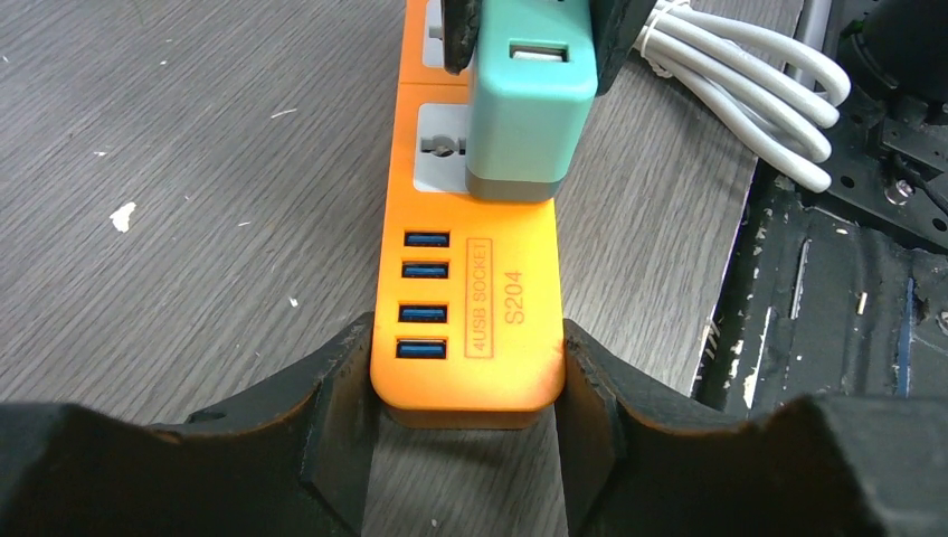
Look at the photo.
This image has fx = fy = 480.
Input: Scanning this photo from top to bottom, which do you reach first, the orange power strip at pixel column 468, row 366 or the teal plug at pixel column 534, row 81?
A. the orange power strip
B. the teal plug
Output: B.
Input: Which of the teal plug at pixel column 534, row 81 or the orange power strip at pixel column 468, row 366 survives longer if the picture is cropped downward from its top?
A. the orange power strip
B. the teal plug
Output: A.
